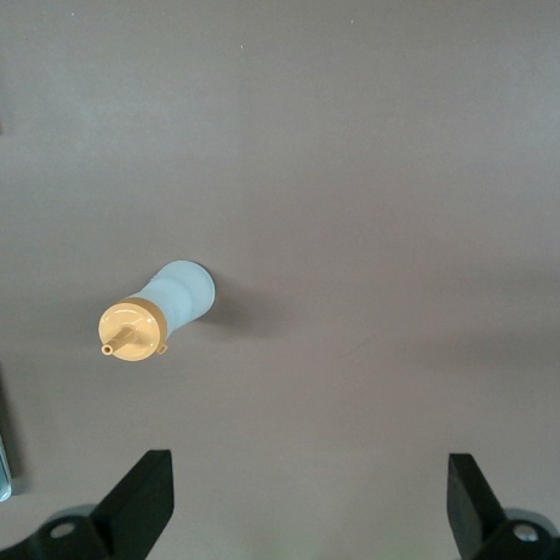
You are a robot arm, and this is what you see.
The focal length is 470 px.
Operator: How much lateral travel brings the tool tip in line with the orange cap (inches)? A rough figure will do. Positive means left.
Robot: 7
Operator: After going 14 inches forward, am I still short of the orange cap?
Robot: no
